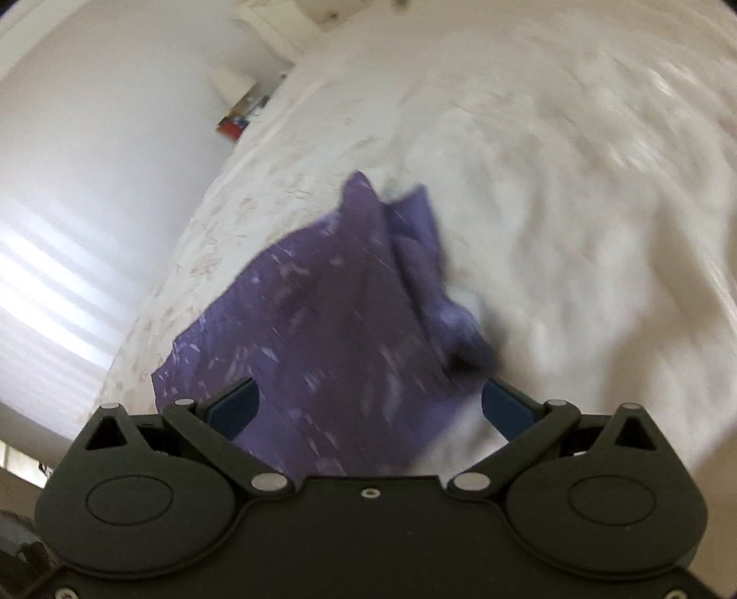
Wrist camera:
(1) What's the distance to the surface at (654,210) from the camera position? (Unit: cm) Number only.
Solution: 14.3
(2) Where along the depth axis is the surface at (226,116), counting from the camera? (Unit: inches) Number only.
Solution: 55.2
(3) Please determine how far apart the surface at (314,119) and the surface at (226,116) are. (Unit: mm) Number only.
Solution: 1106
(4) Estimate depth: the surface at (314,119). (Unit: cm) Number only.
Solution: 65.2
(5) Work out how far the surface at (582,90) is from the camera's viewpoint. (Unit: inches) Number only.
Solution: 8.6
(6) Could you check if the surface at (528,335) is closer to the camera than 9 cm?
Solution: no
